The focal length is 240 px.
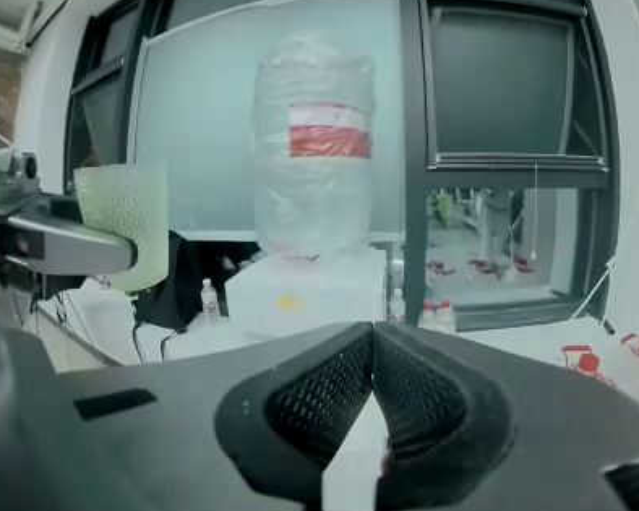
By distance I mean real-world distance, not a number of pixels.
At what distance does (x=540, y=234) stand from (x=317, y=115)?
4.565 feet

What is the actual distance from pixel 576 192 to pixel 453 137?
0.769 m

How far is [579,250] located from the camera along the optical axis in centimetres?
83.3

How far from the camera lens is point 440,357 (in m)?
0.078

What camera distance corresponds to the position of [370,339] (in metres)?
0.107

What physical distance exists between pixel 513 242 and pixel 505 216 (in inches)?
6.51

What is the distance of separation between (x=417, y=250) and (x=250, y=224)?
31.43 inches

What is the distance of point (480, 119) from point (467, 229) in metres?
0.558

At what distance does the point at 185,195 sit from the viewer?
131.0 centimetres

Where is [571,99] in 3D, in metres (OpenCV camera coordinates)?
(1.219, -0.718, 0.634)

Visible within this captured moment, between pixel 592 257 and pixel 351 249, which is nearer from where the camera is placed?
pixel 351 249

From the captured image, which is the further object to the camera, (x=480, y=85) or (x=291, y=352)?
(x=480, y=85)

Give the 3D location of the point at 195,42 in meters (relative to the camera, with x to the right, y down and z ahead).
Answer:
(-0.799, -1.159, 1.063)

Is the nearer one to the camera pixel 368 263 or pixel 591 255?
pixel 368 263

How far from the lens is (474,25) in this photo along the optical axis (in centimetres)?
65.7

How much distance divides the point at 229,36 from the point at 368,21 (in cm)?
76.2

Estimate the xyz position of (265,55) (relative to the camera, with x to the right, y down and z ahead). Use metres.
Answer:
(-0.128, -0.383, 0.391)

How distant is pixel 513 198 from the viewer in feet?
3.223

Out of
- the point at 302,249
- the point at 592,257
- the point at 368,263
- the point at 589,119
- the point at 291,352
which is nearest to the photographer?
the point at 291,352

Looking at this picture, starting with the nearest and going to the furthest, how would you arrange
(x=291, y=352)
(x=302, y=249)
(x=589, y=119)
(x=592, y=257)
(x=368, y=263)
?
(x=291, y=352), (x=302, y=249), (x=368, y=263), (x=589, y=119), (x=592, y=257)

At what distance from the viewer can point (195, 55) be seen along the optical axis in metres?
1.082

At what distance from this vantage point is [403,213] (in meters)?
0.982

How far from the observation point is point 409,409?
0.086 meters
